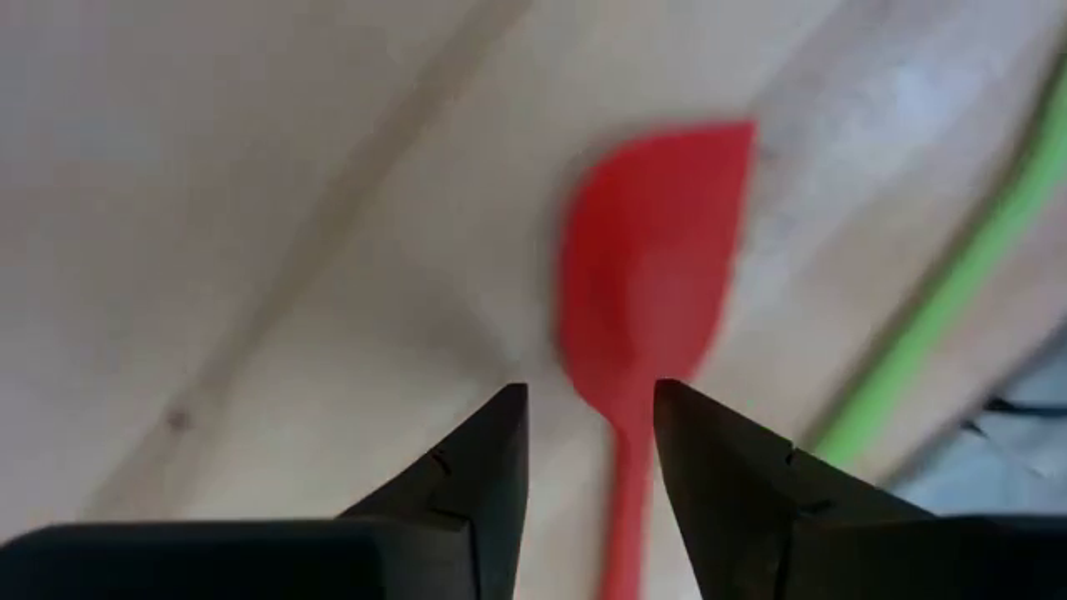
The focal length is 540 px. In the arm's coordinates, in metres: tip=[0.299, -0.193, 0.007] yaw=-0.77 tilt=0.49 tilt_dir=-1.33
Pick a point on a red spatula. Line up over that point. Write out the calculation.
Red spatula: at (642, 265)
Spot straight below the gripper: (561, 365)
Error right in the image ≈ 0.018 m
Error up in the image ≈ 0.022 m
Image right, in the arm's axes = (cos(yaw), sin(yaw)) = (cos(-0.77), sin(-0.77)) = (0.718, -0.696)
Image up, in the arm's axes = (-sin(yaw), cos(yaw)) = (0.696, 0.718)
Move = error right × image right + error up × image up = 0.018 × (0.718, -0.696) + 0.022 × (0.696, 0.718) = (0.028, 0.003) m
New position = tip + move = (0.299, -0.193) + (0.028, 0.003) = (0.327, -0.190) m
Distance to move = √(0.028² + 0.003²) = 0.028 m
Lined up to begin with (within 0.02 m)? 0.028 ≥ 0.02, so no
